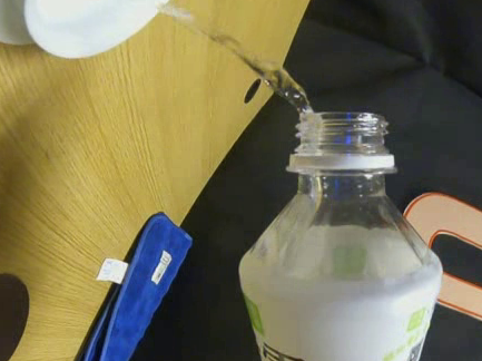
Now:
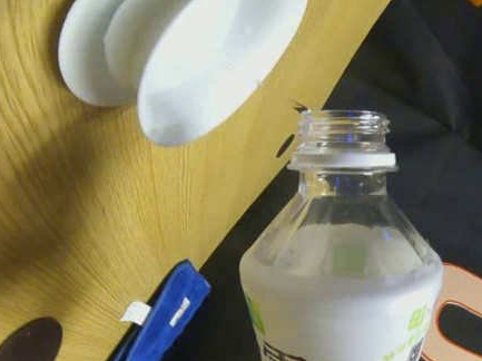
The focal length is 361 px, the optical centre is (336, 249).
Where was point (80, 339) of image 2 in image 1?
[53, 300]
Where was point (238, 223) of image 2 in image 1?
[215, 174]
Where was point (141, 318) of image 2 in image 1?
[119, 276]
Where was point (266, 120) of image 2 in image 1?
[222, 63]
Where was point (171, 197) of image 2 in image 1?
[126, 143]
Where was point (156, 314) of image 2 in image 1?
[134, 271]
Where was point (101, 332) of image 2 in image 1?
[77, 293]
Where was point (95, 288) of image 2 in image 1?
[56, 241]
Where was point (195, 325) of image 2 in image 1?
[181, 284]
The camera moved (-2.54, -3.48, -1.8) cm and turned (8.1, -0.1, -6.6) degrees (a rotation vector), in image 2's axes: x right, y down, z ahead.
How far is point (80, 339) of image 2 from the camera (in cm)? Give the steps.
Match in image 1: (53, 300)
Lens distortion: too large to triangulate
Depth by eye ≈ 25.3 cm
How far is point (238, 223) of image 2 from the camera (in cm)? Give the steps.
Match in image 1: (215, 174)
Lens distortion: too large to triangulate
Depth by eye ≈ 63.3 cm
